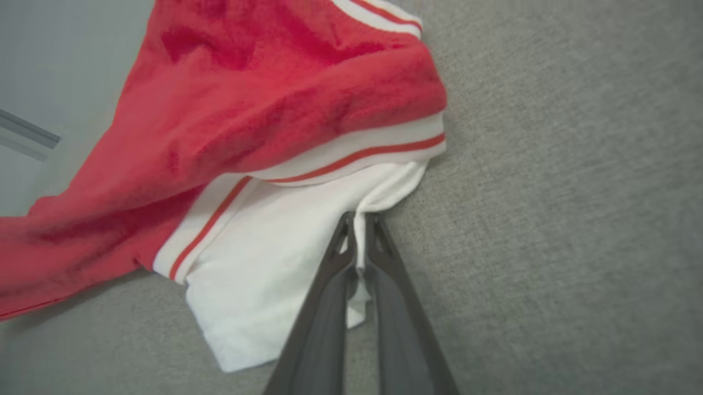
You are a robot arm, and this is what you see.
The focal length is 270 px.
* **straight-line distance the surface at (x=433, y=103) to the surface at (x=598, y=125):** 52 millimeters
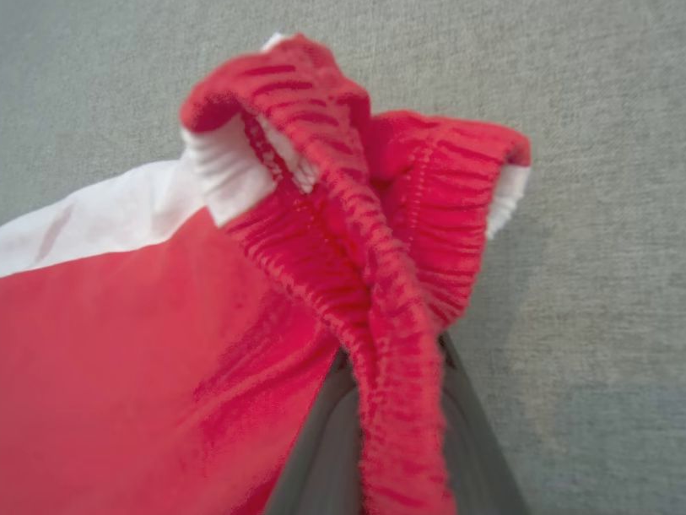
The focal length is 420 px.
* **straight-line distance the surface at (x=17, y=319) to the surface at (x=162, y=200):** 112 millimeters
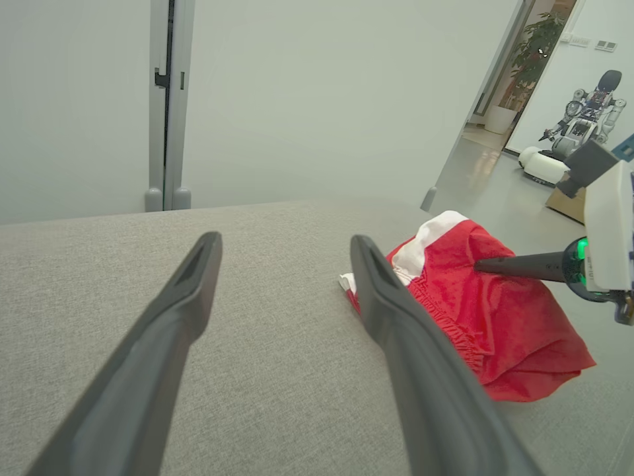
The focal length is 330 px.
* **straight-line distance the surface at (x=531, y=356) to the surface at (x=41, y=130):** 790 millimeters
